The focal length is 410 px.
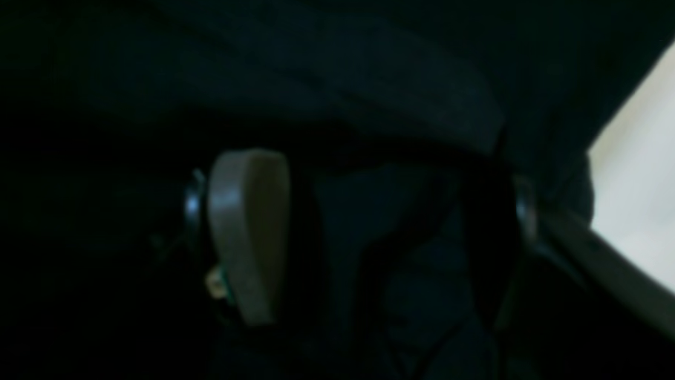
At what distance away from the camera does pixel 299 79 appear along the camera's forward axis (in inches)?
4.69

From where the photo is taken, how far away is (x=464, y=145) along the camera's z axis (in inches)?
4.62

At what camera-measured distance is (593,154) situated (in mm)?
142

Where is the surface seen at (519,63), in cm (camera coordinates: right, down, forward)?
(5.5, -3.8, 12.0)

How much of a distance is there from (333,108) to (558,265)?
0.073m

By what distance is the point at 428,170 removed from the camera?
0.117 m

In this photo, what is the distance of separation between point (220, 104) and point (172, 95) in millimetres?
13

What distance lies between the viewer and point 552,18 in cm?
11.9

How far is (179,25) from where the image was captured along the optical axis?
12.0 cm

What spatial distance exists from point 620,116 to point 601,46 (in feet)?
0.117

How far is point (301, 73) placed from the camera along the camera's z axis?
11.9 centimetres

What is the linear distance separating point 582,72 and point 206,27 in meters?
0.111

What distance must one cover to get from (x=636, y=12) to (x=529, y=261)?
96 mm

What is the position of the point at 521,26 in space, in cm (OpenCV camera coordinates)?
(5.5, -4.9, 12.0)

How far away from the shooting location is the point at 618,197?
0.148 meters

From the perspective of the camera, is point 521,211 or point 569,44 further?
point 569,44

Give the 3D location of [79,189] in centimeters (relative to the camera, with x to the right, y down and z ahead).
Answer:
(-7.4, 0.0, 12.4)

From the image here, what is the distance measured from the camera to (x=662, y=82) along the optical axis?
140 mm

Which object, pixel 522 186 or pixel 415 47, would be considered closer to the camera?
pixel 522 186

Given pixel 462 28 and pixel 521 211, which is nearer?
pixel 521 211
